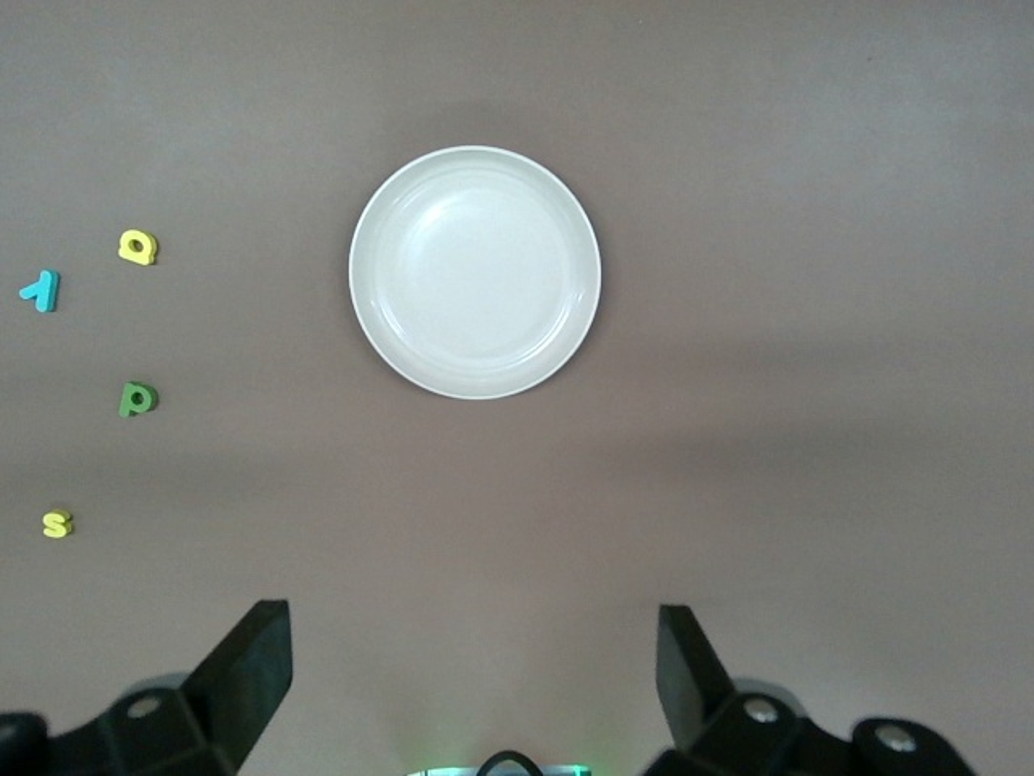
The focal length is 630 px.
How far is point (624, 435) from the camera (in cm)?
55.5
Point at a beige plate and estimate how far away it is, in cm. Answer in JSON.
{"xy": [475, 272], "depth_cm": 51.1}
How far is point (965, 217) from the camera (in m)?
0.510
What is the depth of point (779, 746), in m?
0.095
